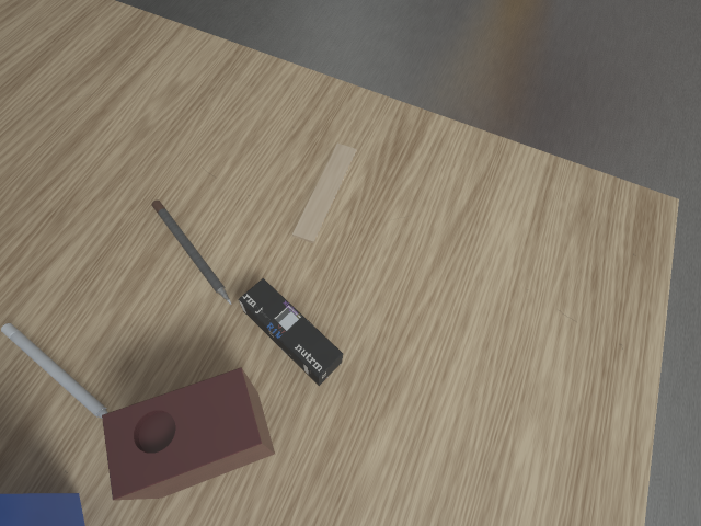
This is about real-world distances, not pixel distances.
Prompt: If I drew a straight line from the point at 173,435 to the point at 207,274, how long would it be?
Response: 14.3 cm.

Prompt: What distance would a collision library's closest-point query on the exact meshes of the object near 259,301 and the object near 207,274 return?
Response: 1.0 cm.

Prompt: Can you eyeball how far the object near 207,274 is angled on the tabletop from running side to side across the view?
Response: 51 deg.

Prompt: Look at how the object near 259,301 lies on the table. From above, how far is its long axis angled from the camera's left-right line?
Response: 43 deg.

